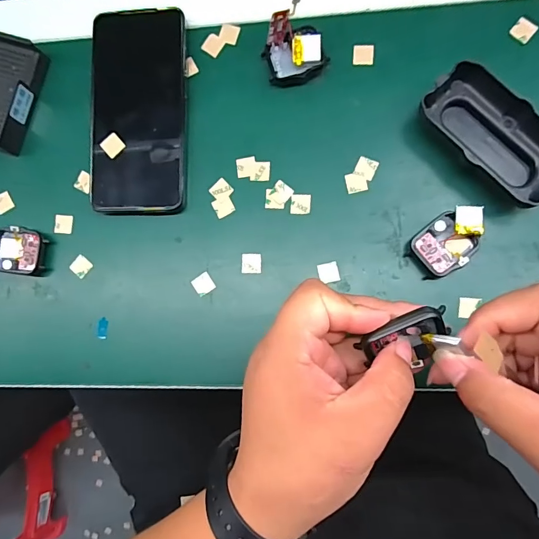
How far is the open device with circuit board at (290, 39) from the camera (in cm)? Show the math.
Opposite edges: (279, 10), (301, 85)
Actual size across the view ≈ 5.9 cm
Size in the image = √((301 - 279)² + (85 - 10)²) = 78 px
Focal length ≈ 400 px
Depth = focal length · actual size / size in the image = 400 · 5.9 / 78 = 30.3 cm
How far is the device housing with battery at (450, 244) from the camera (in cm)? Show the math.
Opposite edges: (417, 261), (483, 207)
Actual size across the view ≈ 6.3 cm
Size in the image = √((483 - 417)² + (261 - 207)²) = 85 px
Depth = focal length · actual size / size in the image = 400 · 6.3 / 85 = 29.6 cm
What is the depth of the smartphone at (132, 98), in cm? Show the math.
Opposite edges: (139, 10), (138, 214)
Actual size across the view ≈ 16.6 cm
Size in the image = √((139 - 138)² + (214 - 10)²) = 204 px
Depth = focal length · actual size / size in the image = 400 · 16.6 / 204 = 32.5 cm
